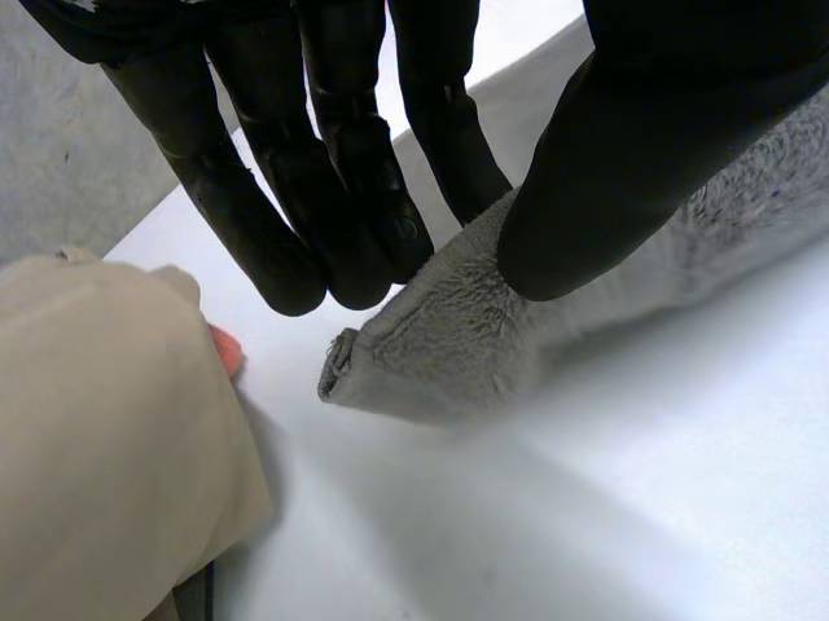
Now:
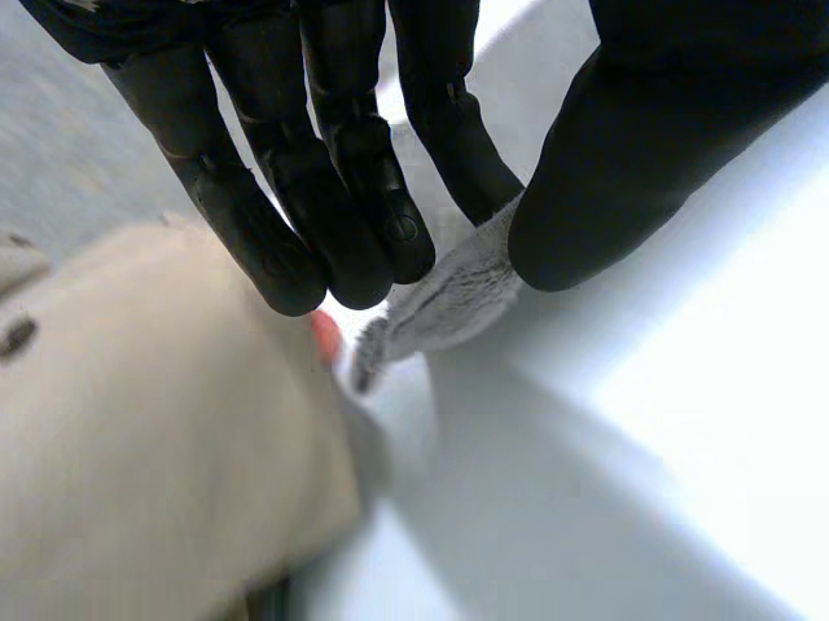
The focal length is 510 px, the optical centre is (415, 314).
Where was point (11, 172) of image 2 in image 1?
out of view
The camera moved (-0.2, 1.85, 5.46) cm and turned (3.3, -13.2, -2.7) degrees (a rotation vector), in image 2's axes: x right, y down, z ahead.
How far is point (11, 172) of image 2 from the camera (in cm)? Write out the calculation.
Same point in image 1: out of view, so can't triangulate
Depth ≈ 50.0 cm
